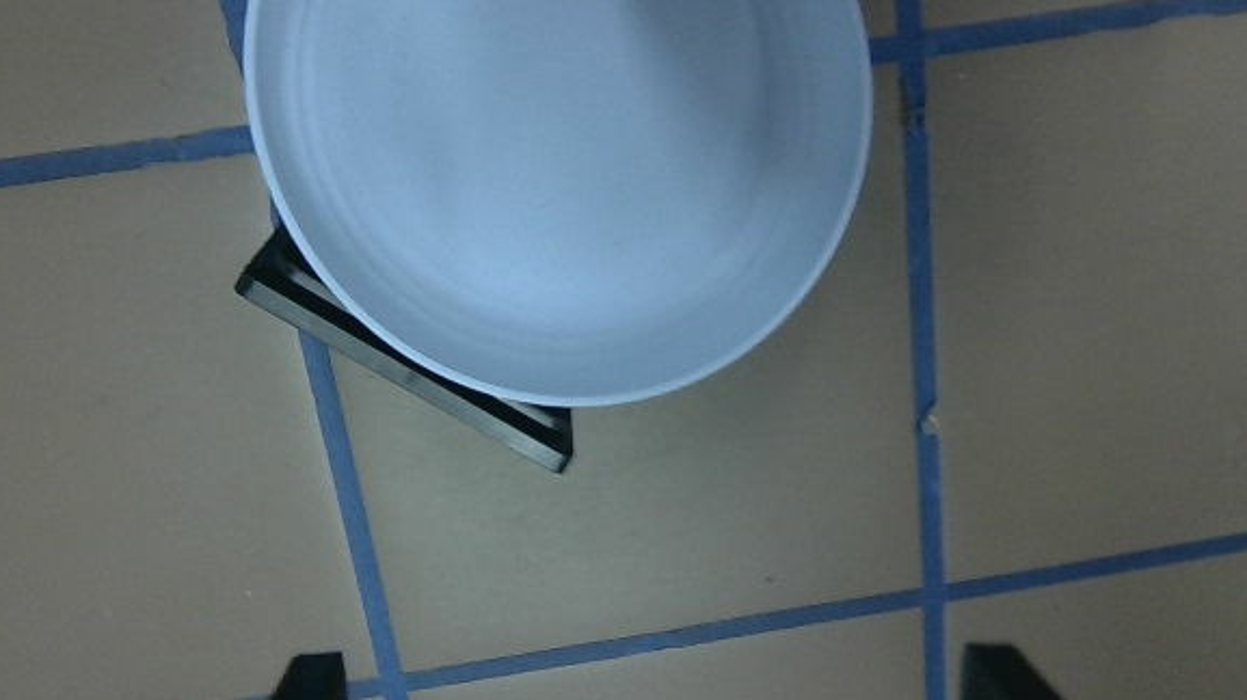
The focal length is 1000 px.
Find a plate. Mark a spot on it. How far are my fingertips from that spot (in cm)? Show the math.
Where the fingertips would meet: pixel (645, 674), depth: about 16.0 cm
Plate: pixel (558, 52), depth: about 35.0 cm
Ahead = object depth - fingertip depth = 35.0 - 16.0 = 19.0 cm
Right of the fingertips: about -1.6 cm
Down from the fingertips: about -14.9 cm
Distance = sqrt(ahead^2 + right^2 + down^2) = sqrt(19.0^2 + (-1.6)^2 + (-14.9)^2) = 24.2 cm
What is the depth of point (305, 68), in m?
0.31
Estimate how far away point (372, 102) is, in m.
0.34
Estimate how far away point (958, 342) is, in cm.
41.4
